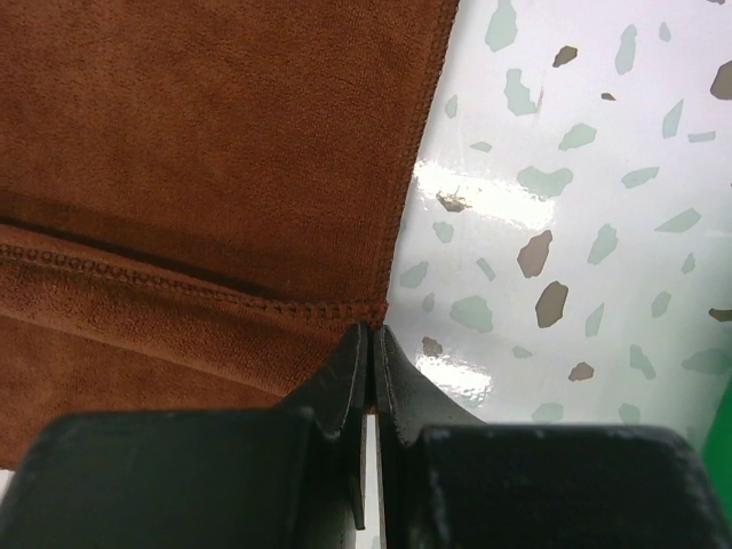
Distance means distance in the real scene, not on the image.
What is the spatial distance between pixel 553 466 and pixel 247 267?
166 millimetres

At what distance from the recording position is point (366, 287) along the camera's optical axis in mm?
182

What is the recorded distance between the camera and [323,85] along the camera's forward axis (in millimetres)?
172

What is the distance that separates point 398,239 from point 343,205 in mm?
27

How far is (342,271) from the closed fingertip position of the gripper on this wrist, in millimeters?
41

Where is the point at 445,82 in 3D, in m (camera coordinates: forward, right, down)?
(0.176, 0.028, -0.078)

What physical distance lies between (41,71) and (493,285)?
0.198m

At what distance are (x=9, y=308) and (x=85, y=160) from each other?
0.064m

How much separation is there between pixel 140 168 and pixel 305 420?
17.4 cm

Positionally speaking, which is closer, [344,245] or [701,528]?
[701,528]

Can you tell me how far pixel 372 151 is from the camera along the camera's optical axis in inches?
6.92

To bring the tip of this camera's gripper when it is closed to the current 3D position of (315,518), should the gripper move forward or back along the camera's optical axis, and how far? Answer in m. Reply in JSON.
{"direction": "back", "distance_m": 0.105}

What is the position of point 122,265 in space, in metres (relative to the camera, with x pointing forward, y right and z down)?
(0.173, -0.097, -0.006)

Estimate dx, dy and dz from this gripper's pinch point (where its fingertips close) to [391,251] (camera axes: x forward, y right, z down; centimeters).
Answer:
(3.2, 0.8, -3.0)

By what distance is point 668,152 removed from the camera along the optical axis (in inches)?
7.07

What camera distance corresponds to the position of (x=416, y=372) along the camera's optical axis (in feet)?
0.331

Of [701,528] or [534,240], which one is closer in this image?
[701,528]

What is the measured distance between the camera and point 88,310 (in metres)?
0.172

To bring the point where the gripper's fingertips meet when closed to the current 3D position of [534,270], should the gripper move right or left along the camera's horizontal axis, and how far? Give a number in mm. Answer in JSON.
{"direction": "right", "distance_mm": 68}

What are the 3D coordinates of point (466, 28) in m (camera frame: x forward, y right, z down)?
(0.173, 0.035, -0.098)

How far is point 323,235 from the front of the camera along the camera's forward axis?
18.0cm

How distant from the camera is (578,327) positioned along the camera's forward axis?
0.193 metres

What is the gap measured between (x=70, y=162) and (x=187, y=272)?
6.3 centimetres

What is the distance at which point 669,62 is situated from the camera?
0.569 feet
